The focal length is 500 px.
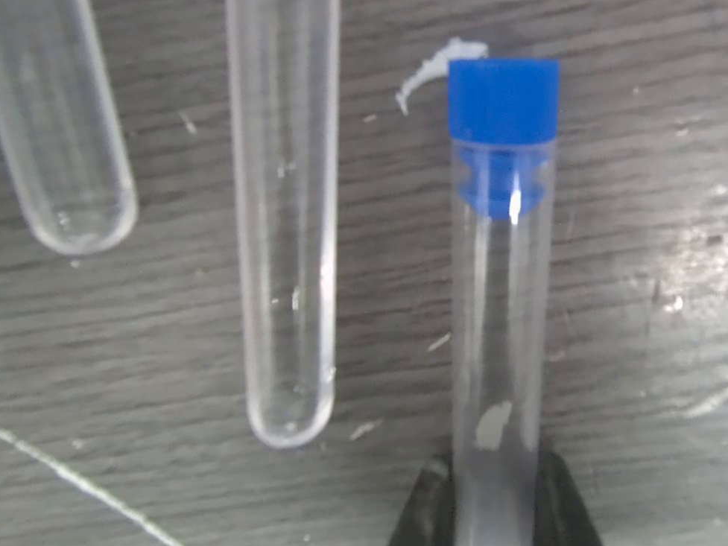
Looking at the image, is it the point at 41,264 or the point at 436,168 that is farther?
the point at 41,264

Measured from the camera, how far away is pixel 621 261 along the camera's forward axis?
76mm

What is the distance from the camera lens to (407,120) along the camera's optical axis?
76 mm

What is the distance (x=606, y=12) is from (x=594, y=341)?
0.051 meters

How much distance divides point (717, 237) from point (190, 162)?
8.6 centimetres

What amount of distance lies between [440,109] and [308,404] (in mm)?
56

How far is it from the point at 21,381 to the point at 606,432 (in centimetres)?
10.8

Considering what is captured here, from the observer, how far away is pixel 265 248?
90mm

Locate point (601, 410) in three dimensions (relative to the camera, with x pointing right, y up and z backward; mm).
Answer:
(43, -23, -87)

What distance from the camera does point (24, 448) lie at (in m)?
0.119

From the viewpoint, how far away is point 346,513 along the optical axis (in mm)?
108

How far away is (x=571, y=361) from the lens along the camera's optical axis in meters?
0.085

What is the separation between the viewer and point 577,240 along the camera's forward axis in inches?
3.01

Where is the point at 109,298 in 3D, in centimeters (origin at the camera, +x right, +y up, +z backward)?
(-4.2, -0.3, -10.1)

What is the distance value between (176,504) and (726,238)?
0.114 meters

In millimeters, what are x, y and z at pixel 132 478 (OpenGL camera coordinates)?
(-43, -36, -116)

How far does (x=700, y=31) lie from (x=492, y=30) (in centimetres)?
3.1

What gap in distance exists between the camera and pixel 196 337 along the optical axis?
100 millimetres

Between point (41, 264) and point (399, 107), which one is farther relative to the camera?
point (41, 264)

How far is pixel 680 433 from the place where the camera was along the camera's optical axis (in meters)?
0.085
